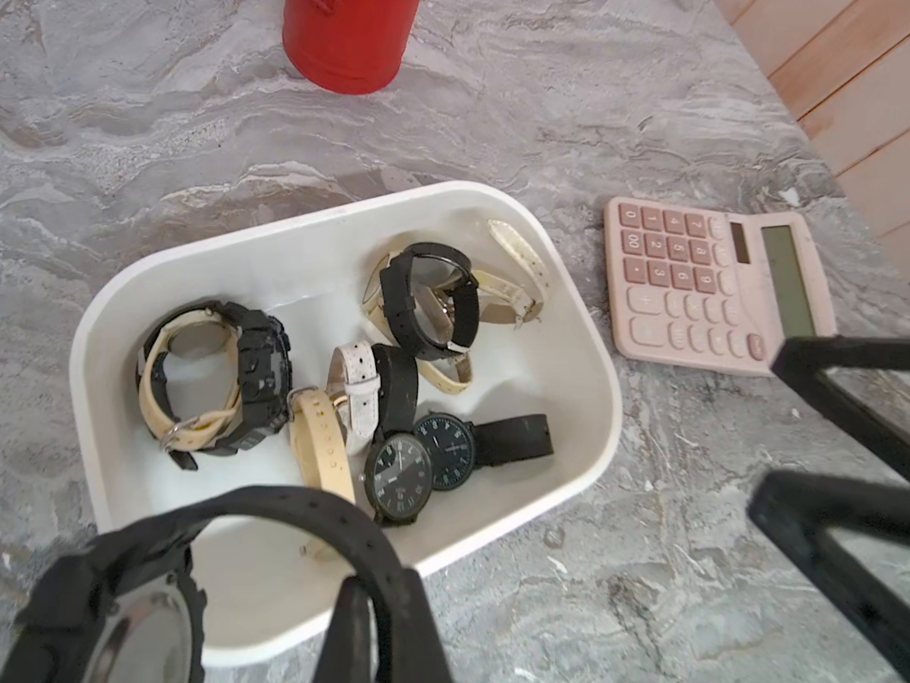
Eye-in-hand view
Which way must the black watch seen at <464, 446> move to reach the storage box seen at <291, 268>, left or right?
left
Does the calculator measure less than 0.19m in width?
yes
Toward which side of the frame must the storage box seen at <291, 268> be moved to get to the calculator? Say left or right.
right
